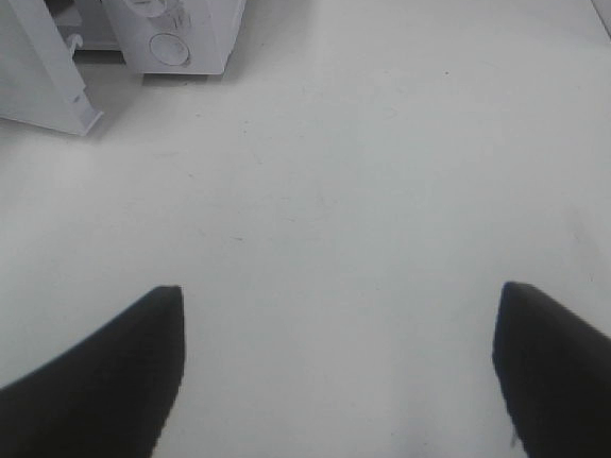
is the gripper right of the microwave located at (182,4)
(yes/no)
Yes
By how much should the gripper move forward to bring its tips level with the microwave? Use a full sentence.
To be level with the microwave, the gripper must still advance 387 mm.
